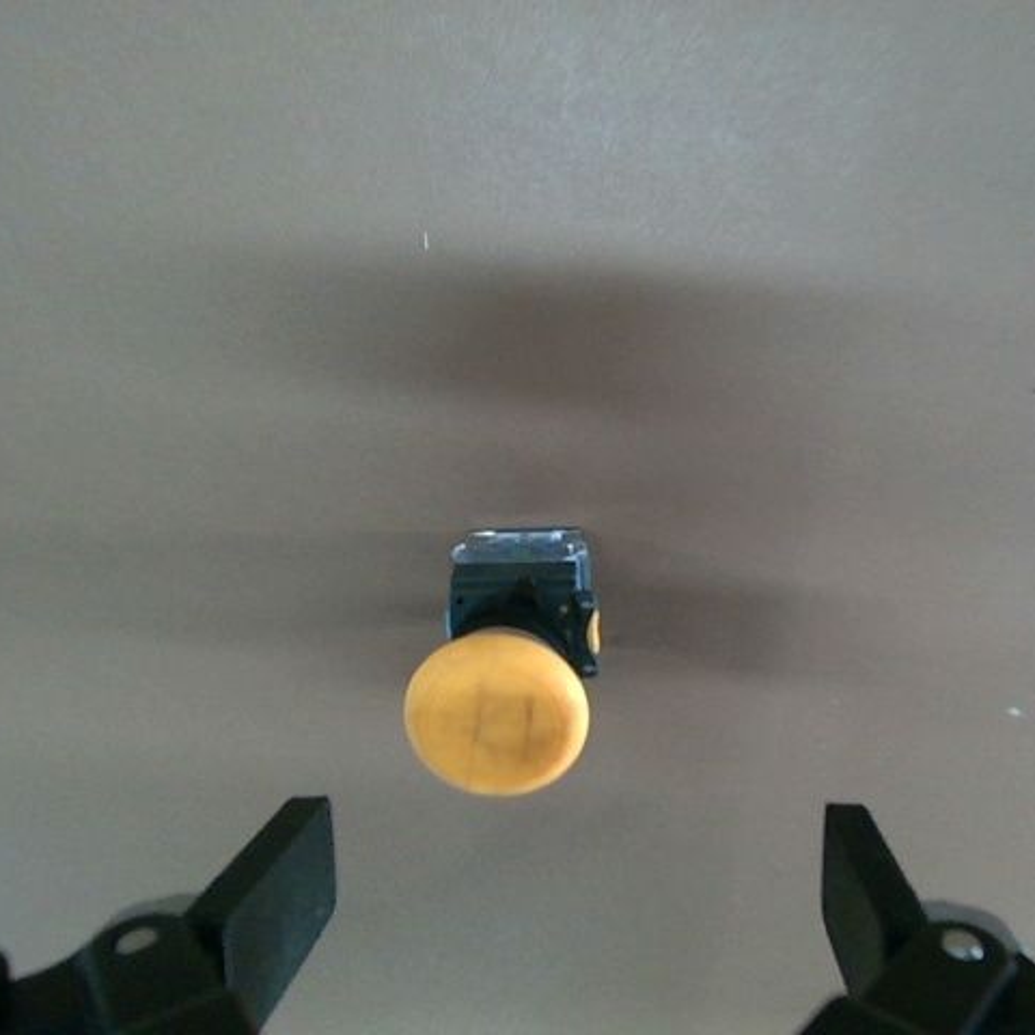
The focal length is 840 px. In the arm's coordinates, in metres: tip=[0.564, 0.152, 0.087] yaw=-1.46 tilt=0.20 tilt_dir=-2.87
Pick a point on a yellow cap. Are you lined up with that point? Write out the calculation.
Yellow cap: at (494, 710)
Spot straight below the gripper: (590, 686)
Error right in the picture ≈ -0.018 m
Error up in the picture ≈ 0.016 m (measured parallel to the ground, though from here the point appears below the landing spot)
Picture right, in the arm's axes = (cos(yaw), sin(yaw)) = (cos(-1.46), sin(-1.46)) = (0.111, -0.994)
Picture up, in the arm's axes = (-sin(yaw), cos(yaw)) = (0.994, 0.111)
Move = error right × picture right + error up × picture up = -0.018 × (0.111, -0.994) + 0.016 × (0.994, 0.111) = (0.014, 0.020) m
Target = tip + move = (0.564, 0.152) + (0.014, 0.020) = (0.578, 0.172) m
Length of the move = √(0.014² + 0.020²) = 0.024 m
Lined up (within 0.02 m)? 0.024 ≥ 0.02, so no
